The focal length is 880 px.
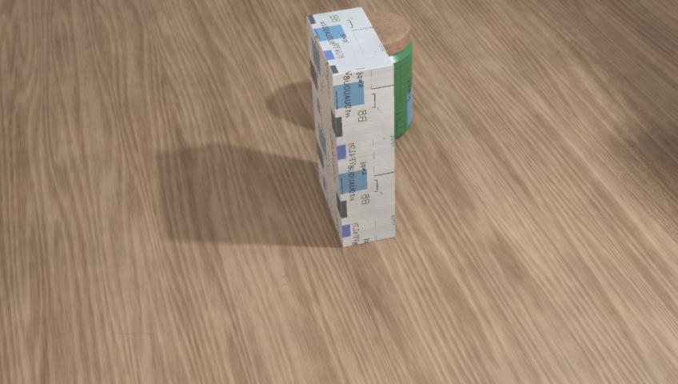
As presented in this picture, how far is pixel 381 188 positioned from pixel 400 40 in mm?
144

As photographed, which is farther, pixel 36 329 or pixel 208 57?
pixel 208 57

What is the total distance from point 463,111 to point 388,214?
189 mm

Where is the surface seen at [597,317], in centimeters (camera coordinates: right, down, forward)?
(18.4, 8.9, 62.5)

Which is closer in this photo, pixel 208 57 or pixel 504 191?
pixel 504 191

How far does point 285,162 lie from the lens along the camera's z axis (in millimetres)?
780

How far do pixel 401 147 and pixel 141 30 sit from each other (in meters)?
0.36

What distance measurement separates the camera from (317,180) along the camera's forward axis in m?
0.76

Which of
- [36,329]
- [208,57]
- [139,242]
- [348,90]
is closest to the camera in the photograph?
[348,90]

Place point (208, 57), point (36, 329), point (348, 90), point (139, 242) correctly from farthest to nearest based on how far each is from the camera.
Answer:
point (208, 57)
point (139, 242)
point (36, 329)
point (348, 90)

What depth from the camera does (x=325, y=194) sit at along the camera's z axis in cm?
73.3

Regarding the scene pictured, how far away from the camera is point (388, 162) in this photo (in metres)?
0.65

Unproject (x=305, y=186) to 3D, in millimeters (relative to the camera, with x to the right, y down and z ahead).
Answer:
(-29, -5, 753)

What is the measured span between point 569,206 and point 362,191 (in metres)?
0.18

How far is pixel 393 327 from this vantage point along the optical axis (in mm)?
627

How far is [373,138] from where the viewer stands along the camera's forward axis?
631mm

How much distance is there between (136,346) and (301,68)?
37.6 cm

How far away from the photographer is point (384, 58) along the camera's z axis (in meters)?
0.60

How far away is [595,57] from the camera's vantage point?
88.8cm

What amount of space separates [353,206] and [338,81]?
11.4 centimetres

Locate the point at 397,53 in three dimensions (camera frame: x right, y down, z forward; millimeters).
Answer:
(50, -117, 743)

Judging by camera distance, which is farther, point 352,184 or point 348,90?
point 352,184

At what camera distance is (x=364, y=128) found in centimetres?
62.4
